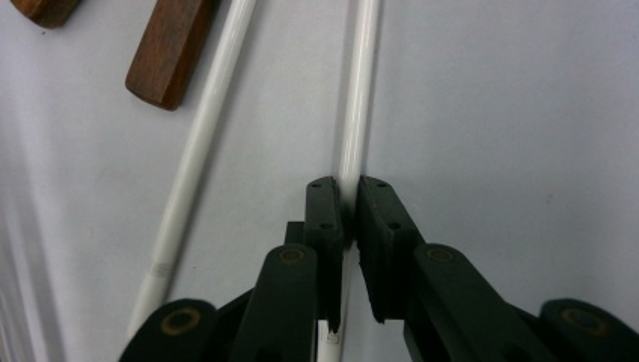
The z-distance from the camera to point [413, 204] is 0.11 m.
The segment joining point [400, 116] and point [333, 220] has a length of 0.05 m.
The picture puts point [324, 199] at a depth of 0.08 m.
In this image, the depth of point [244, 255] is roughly 0.12 m.
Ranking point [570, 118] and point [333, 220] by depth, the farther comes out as point [570, 118].
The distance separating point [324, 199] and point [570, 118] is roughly 0.08 m.
